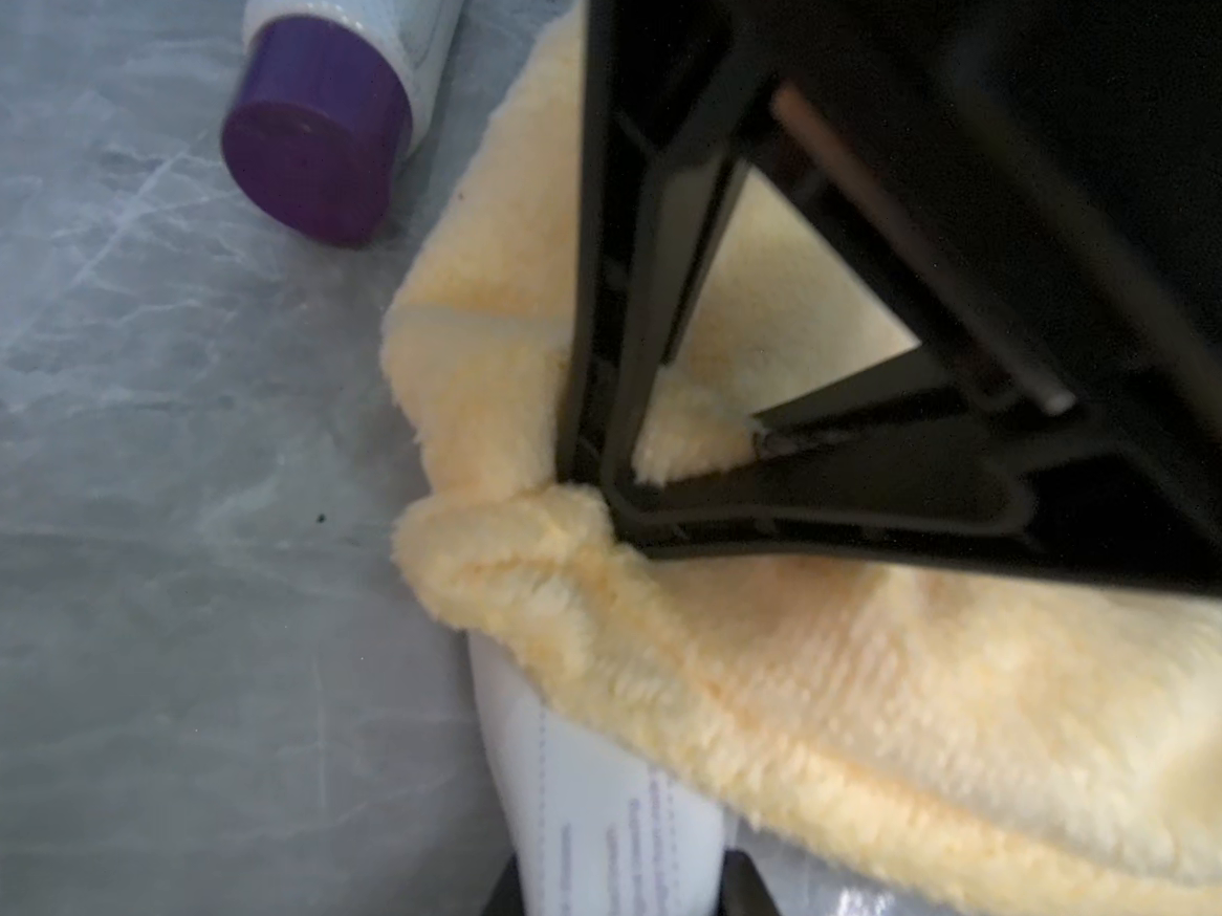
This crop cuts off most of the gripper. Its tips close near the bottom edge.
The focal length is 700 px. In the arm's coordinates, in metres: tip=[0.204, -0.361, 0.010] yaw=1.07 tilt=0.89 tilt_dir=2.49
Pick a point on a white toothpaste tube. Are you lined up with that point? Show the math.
White toothpaste tube: at (594, 804)
Going straight down, the gripper lands at: (639, 885)
Offset right in the image ≈ -0.008 m
Offset up in the image ≈ 0.009 m
Image right, in the arm's axes = (cos(yaw), sin(yaw)) = (cos(1.07), sin(1.07)) = (0.480, 0.877)
Image up, in the arm's axes = (-sin(yaw), cos(yaw)) = (-0.877, 0.480)
Move = offset right × image right + offset up × image up = -0.008 × (0.480, 0.877) + 0.009 × (-0.877, 0.480) = (-0.012, -0.003) m
Goal = tip + move = (0.204, -0.361) + (-0.012, -0.003) = (0.192, -0.364) m
Distance to move = √((-0.012)² + (-0.003)²) = 0.012 m
Lined up (within 0.02 m)? 0.012 < 0.02, so yes
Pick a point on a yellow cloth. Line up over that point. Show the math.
Yellow cloth: at (901, 718)
Going straight down, the gripper lands at: (639, 885)
Offset right in the image ≈ 0.027 m
Offset up in the image ≈ 0.018 m
Image right, in the arm's axes = (cos(yaw), sin(yaw)) = (cos(1.07), sin(1.07)) = (0.480, 0.877)
Image up, in the arm's axes = (-sin(yaw), cos(yaw)) = (-0.877, 0.480)
Move = offset right × image right + offset up × image up = 0.027 × (0.480, 0.877) + 0.018 × (-0.877, 0.480) = (-0.003, 0.032) m
Goal = tip + move = (0.204, -0.361) + (-0.003, 0.032) = (0.201, -0.329) m
Distance to move = √((-0.003)² + 0.032²) = 0.032 m
Lined up before the move (within 0.02 m)? 0.032 ≥ 0.02, so no
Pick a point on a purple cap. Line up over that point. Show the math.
Purple cap: at (322, 128)
Going straight down, the gripper lands at: (639, 885)
Offset right in the image ≈ -0.053 m
Offset up in the image ≈ 0.099 m
Image right, in the arm's axes = (cos(yaw), sin(yaw)) = (cos(1.07), sin(1.07)) = (0.480, 0.877)
Image up, in the arm's axes = (-sin(yaw), cos(yaw)) = (-0.877, 0.480)
Move = offset right × image right + offset up × image up = -0.053 × (0.480, 0.877) + 0.099 × (-0.877, 0.480) = (-0.112, 0.001) m
Goal = tip + move = (0.204, -0.361) + (-0.112, 0.001) = (0.092, -0.360) m
Distance to move = √((-0.112)² + 0.001²) = 0.112 m
Lined up before the move (within 0.02 m)? 0.112 ≥ 0.02, so no
